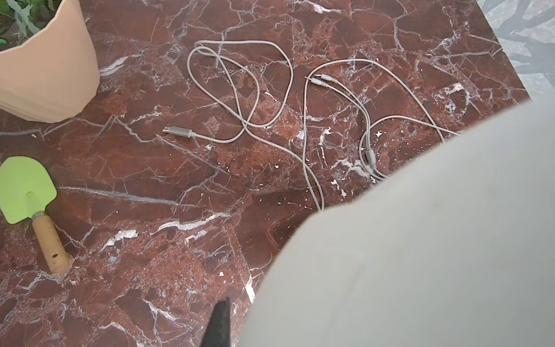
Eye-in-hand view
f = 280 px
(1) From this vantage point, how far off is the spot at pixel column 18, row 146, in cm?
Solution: Around 39.3 centimeters.
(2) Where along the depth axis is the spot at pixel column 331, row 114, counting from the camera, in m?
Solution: Around 0.555 meters.
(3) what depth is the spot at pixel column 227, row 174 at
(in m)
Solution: Around 0.471 meters.
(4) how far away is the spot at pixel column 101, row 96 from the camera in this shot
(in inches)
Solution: Around 17.6 inches.
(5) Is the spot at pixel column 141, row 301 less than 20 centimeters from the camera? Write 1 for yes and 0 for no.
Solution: 0
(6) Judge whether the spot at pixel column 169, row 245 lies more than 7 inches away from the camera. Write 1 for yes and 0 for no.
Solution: 1
